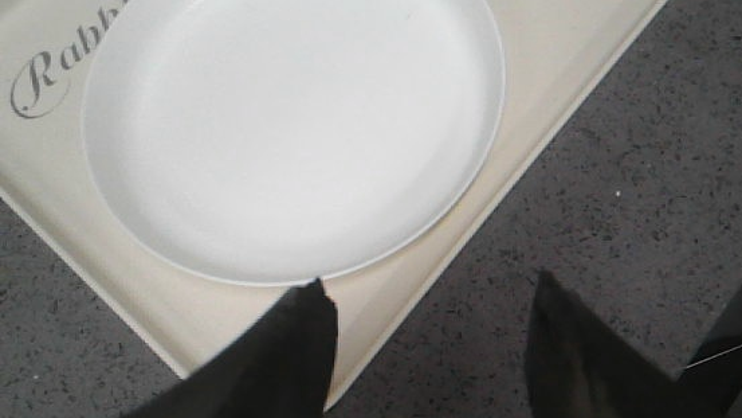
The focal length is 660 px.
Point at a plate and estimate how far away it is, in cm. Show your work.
Position in the image: (293, 96)
Endpoints: (83, 142), (502, 55)
Apparent size = sqrt((502 - 83)^2 + (142 - 55)^2) = 428 px
True size: about 18.4 cm
Distance from the camera = focal length * true size / apparent size = 660 * 18.4 / 428 = 28.4 cm
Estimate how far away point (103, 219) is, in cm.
28.8
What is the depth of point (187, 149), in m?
0.297
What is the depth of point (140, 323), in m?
0.261
